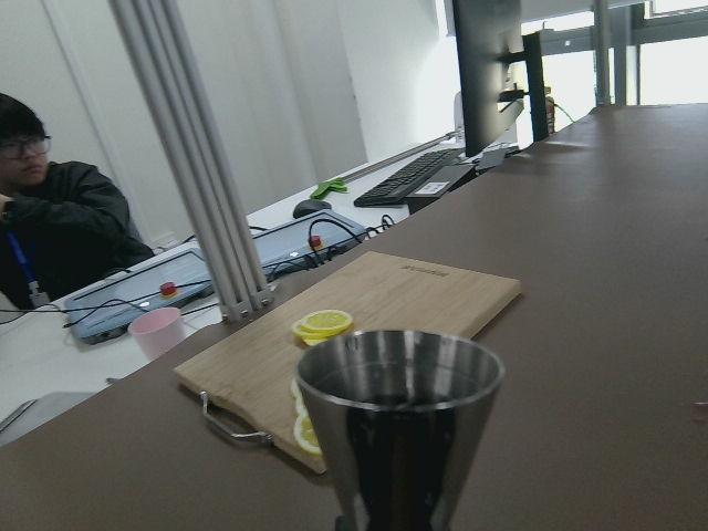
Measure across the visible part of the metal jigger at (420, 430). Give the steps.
Actual span ≈ 3.8 cm
Edges: (315, 430), (481, 430)
Span in the image = 481 - 315 = 166 px
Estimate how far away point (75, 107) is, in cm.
227.5
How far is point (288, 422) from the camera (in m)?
0.442
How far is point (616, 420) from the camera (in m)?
0.400
